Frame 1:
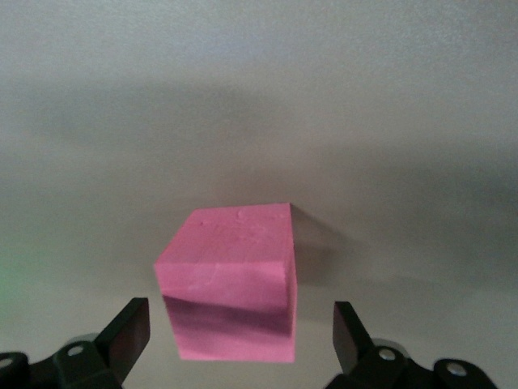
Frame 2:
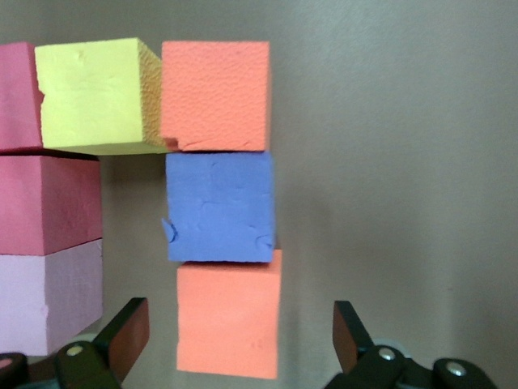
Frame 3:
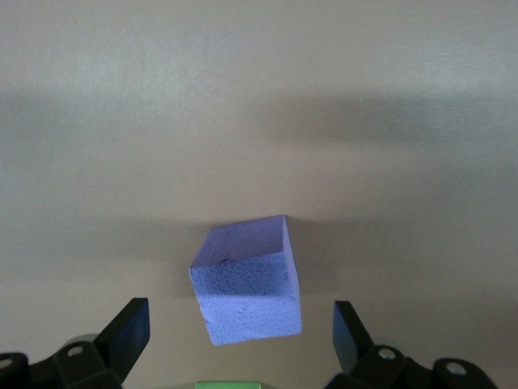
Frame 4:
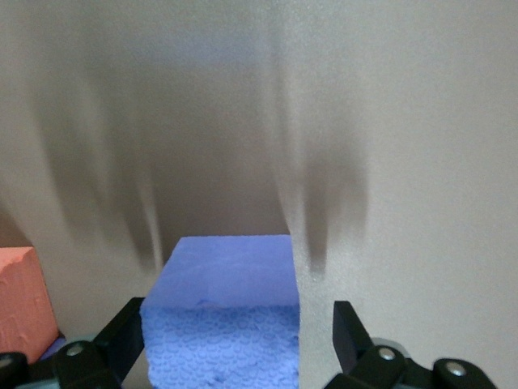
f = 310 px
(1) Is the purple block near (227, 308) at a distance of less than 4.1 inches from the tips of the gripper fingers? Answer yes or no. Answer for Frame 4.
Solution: Yes
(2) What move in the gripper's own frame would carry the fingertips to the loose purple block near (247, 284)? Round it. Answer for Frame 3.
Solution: About 0 inches right, 0 inches up and 1 inch forward.
